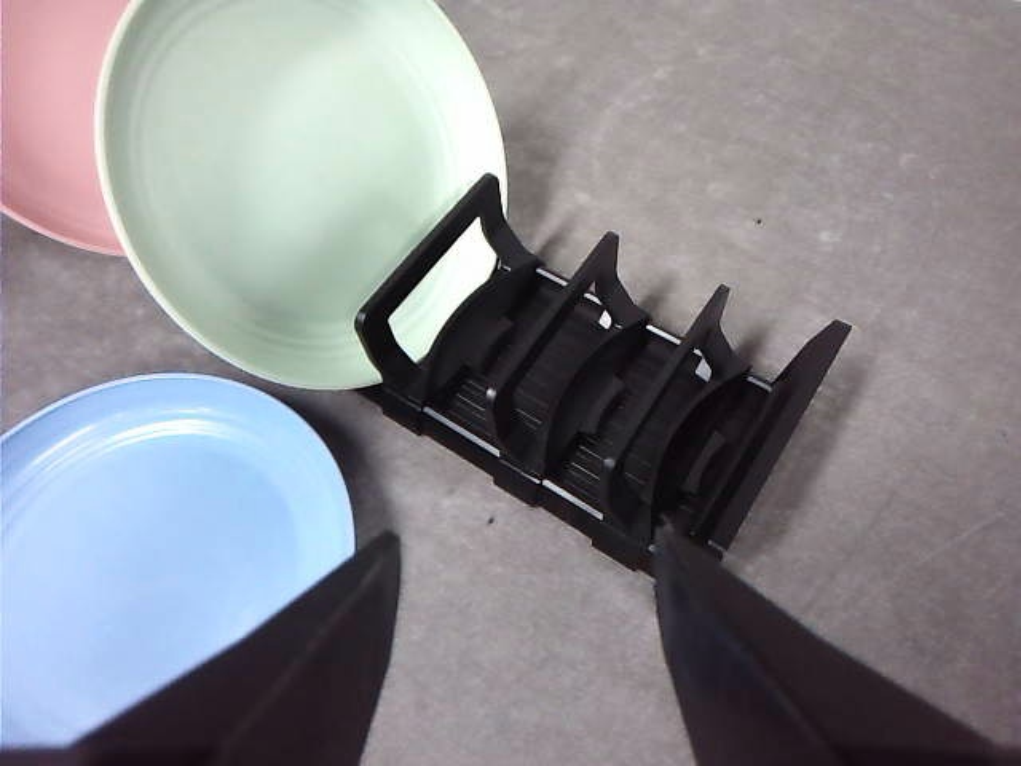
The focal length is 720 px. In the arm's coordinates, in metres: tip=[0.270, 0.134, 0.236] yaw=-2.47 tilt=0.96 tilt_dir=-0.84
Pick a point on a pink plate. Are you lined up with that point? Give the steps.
Pink plate: pixel (55, 39)
Spot straight below the gripper: (557, 736)
Offset right in the picture ≈ -0.253 m
Offset up in the picture ≈ 0.307 m
Picture right, in the arm's axes = (cos(yaw), sin(yaw)) = (cos(-2.47), sin(-2.47)) = (-0.783, -0.622)
Picture up, in the arm's axes = (-sin(yaw), cos(yaw)) = (0.622, -0.783)
Move = offset right × picture right + offset up × picture up = -0.253 × (-0.783, -0.622) + 0.307 × (0.622, -0.783) = (0.389, -0.083) m
New position = tip + move = (0.270, 0.134) + (0.389, -0.083) = (0.659, 0.051) m
Length of the move = √(0.389² + (-0.083)²) = 0.398 m
Lined up (within 0.02 m)? 0.398 ≥ 0.02, so no
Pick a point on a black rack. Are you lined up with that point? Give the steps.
Black rack: pixel (640, 410)
Spot straight below the gripper: (557, 736)
Offset right in the picture ≈ 0.036 m
Offset up in the picture ≈ 0.105 m
Picture right, in the arm's axes = (cos(yaw), sin(yaw)) = (cos(-2.47), sin(-2.47)) = (-0.783, -0.622)
Picture up, in the arm's axes = (-sin(yaw), cos(yaw)) = (0.622, -0.783)
Move = offset right × picture right + offset up × picture up = 0.036 × (-0.783, -0.622) + 0.105 × (0.622, -0.783) = (0.037, -0.105) m
New position = tip + move = (0.270, 0.134) + (0.037, -0.105) = (0.307, 0.029) m
Length of the move = √(0.037² + (-0.105)²) = 0.111 m
Lined up (within 0.02 m)? 0.111 ≥ 0.02, so no
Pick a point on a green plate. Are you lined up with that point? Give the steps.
Green plate: pixel (284, 144)
Spot straight below the gripper: (557, 736)
Offset right in the picture ≈ -0.120 m
Offset up in the picture ≈ 0.230 m
Picture right, in the arm's axes = (cos(yaw), sin(yaw)) = (cos(-2.47), sin(-2.47)) = (-0.783, -0.622)
Picture up, in the arm's axes = (-sin(yaw), cos(yaw)) = (0.622, -0.783)
Move = offset right × picture right + offset up × picture up = -0.120 × (-0.783, -0.622) + 0.230 × (0.622, -0.783) = (0.237, -0.105) m
New position = tip + move = (0.270, 0.134) + (0.237, -0.105) = (0.507, 0.029) m
Length of the move = √(0.237² + (-0.105)²) = 0.259 m
Lined up (within 0.02 m)? 0.259 ≥ 0.02, so no
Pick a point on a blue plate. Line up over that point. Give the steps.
Blue plate: pixel (176, 503)
Spot straight below the gripper: (557, 736)
Offset right in the picture ≈ -0.180 m
Offset up in the picture ≈ 0.097 m
Picture right, in the arm's axes = (cos(yaw), sin(yaw)) = (cos(-2.47), sin(-2.47)) = (-0.783, -0.622)
Picture up, in the arm's axes = (-sin(yaw), cos(yaw)) = (0.622, -0.783)
Move = offset right × picture right + offset up × picture up = -0.180 × (-0.783, -0.622) + 0.097 × (0.622, -0.783) = (0.201, 0.036) m
New position = tip + move = (0.270, 0.134) + (0.201, 0.036) = (0.471, 0.170) m
Length of the move = √(0.201² + 0.036²) = 0.204 m
Lined up before the move (within 0.02 m)? 0.204 ≥ 0.02, so no
